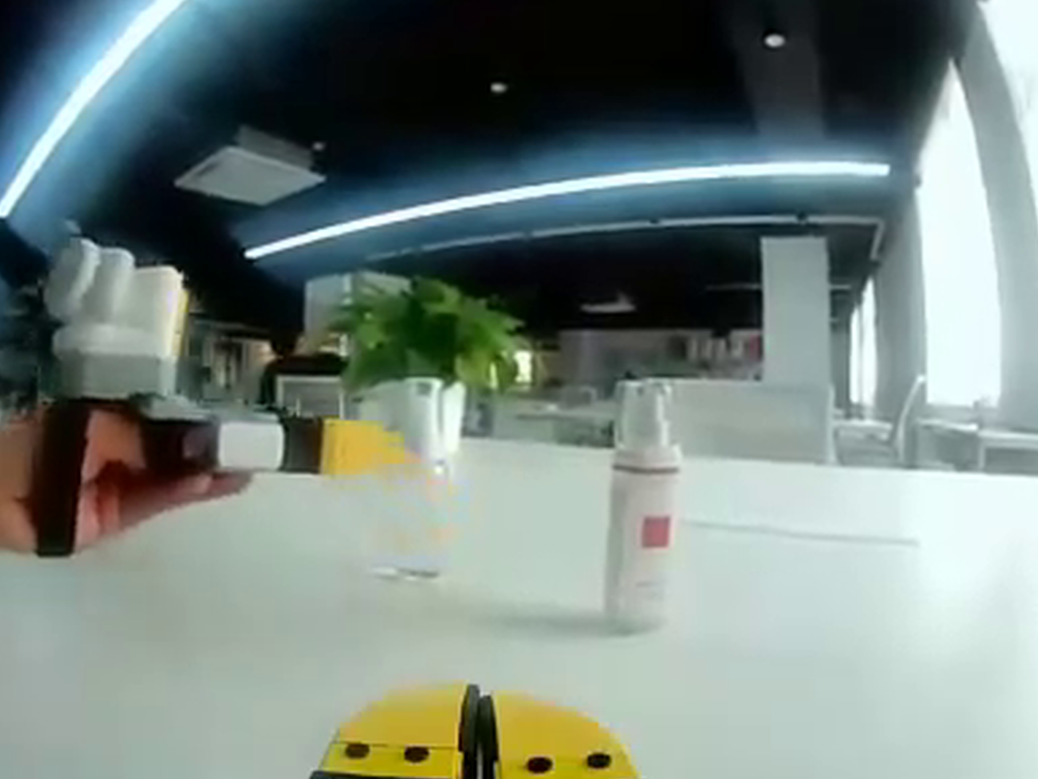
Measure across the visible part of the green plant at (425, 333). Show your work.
True span ≈ 28.4 cm
Opposite edges: (346, 335), (513, 331)
Span in the image = √((513 - 346)² + (335 - 331)²) = 167 px
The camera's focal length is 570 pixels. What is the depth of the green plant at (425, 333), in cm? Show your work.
Depth = focal length · true span / span in the image = 570 · 28.4 / 167 = 96.9 cm
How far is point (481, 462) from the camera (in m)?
0.94
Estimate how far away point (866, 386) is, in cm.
437.2
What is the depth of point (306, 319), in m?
4.68
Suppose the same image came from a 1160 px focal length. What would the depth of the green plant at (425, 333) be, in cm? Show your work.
Depth = focal length · true span / span in the image = 1160 · 28.4 / 167 = 197.3 cm
